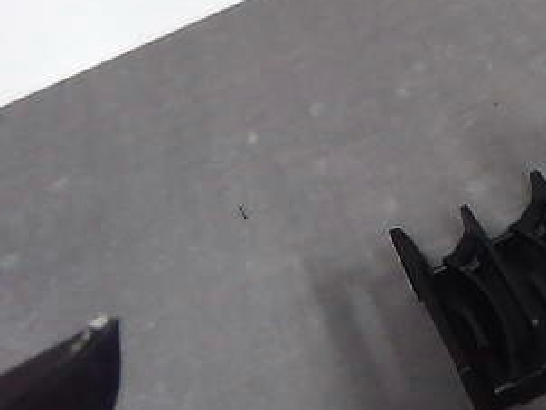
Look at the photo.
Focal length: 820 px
Depth comparison of the surface at (85, 165) and the surface at (463, 89): the farther is the surface at (85, 165).
The surface at (152, 297) has a depth from the camera of 69.4 centimeters.
From where the picture was taken, the surface at (181, 279) is about 69.6 centimeters away.
